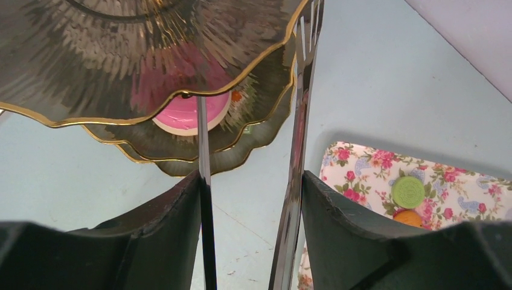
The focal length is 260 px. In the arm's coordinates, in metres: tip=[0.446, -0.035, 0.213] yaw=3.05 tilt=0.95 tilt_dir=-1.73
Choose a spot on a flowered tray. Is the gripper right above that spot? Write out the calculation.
Flowered tray: at (468, 196)
Spot straight below the gripper: (240, 168)
Offset right in the picture ≈ 0.328 m
Offset up in the picture ≈ -0.042 m
Picture right, in the arm's axes = (cos(yaw), sin(yaw)) = (cos(3.05), sin(3.05)) = (-0.996, 0.091)
Picture up, in the arm's axes = (-sin(yaw), cos(yaw)) = (-0.091, -0.996)
Move = offset right * picture right + offset up * picture up = 0.328 * (-0.996, 0.091) + (-0.042) * (-0.091, -0.996) = (-0.323, 0.072) m
Goal = tip + move = (0.446, -0.035) + (-0.323, 0.072) = (0.123, 0.037) m
Distance to move = sqrt((-0.323)^2 + 0.072^2) = 0.331 m
Lined up (within 0.02 m)? 0.331 >= 0.02, so no
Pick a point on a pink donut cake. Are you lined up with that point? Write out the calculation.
Pink donut cake: at (176, 119)
Spot straight below the gripper: (240, 168)
Offset right in the picture ≈ -0.054 m
Offset up in the picture ≈ 0.040 m
Picture right, in the arm's axes = (cos(yaw), sin(yaw)) = (cos(3.05), sin(3.05)) = (-0.996, 0.091)
Picture up, in the arm's axes = (-sin(yaw), cos(yaw)) = (-0.091, -0.996)
Move = offset right * picture right + offset up * picture up = -0.054 * (-0.996, 0.091) + 0.040 * (-0.091, -0.996) = (0.050, -0.045) m
Goal = tip + move = (0.446, -0.035) + (0.050, -0.045) = (0.496, -0.080) m
Distance to move = sqrt(0.050^2 + (-0.045)^2) = 0.067 m
Lined up (within 0.02 m)? 0.067 >= 0.02, so no
